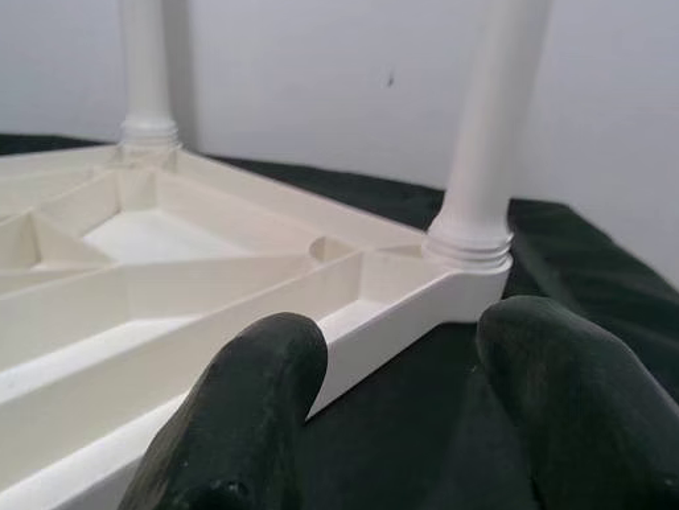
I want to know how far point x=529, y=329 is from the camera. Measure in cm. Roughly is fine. 8 cm.
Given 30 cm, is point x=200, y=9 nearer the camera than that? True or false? False.
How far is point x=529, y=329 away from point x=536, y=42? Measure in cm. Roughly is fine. 24 cm.
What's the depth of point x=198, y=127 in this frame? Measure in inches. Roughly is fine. 25 in.
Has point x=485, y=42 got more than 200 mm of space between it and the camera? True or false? True.
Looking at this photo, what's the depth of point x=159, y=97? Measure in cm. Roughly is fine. 48 cm.
